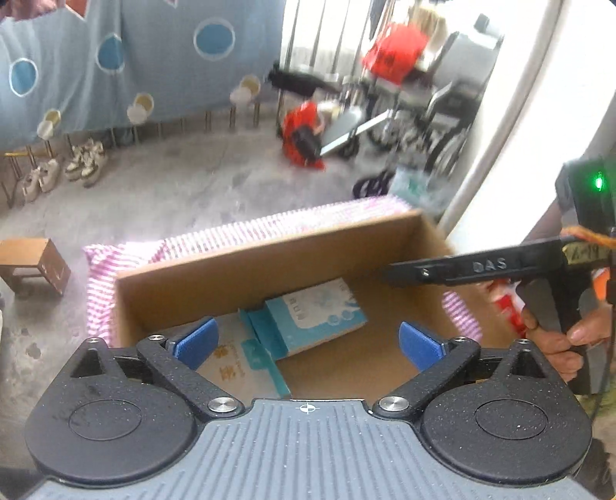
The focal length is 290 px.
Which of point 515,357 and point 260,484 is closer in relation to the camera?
point 260,484

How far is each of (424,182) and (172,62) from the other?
4.408 feet

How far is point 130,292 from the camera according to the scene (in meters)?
0.233

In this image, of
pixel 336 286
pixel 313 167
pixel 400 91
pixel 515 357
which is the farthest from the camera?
pixel 313 167

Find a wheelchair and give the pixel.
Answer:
(424, 127)

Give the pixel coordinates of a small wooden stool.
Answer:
(34, 265)

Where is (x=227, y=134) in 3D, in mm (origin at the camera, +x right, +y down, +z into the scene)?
(-466, -687, 1511)

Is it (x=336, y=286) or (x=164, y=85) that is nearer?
(x=336, y=286)

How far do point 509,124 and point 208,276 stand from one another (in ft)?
3.448

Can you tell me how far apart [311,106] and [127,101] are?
951mm

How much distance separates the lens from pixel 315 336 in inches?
12.39

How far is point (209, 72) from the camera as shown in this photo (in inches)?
47.28

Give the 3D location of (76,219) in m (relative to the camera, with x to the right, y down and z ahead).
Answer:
(-0.994, -0.153, 0.935)

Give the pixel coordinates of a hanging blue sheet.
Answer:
(134, 58)

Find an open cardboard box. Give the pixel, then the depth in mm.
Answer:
[250, 265], 284 mm

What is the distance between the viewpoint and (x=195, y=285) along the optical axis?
266 mm

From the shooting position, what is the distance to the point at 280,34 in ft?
3.828

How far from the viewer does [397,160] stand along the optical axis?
1199 mm

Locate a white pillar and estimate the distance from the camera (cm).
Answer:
[520,135], 72.5 cm

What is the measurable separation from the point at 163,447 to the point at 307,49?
68.94 inches

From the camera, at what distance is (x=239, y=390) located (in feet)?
0.896

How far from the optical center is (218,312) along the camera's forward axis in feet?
1.035

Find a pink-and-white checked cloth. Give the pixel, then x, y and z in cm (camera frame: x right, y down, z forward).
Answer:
[270,227], at (-5.8, -4.1, 42.8)
